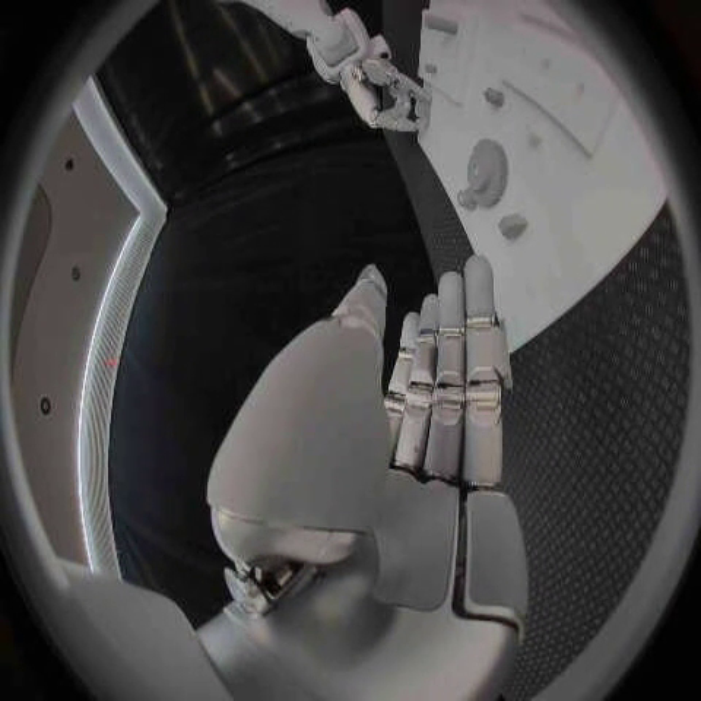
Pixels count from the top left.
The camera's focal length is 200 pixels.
The distance between the lens and pixel (286, 246) is 85.8 cm.
As for pixel (234, 276) and pixel (463, 156), the farther away is pixel (234, 276).
The vector from pixel (200, 403) to pixel (234, 276) has a length of 49.7 cm.
How much farther pixel (178, 270) is than pixel (506, 194) from the camera: 79.6 cm.
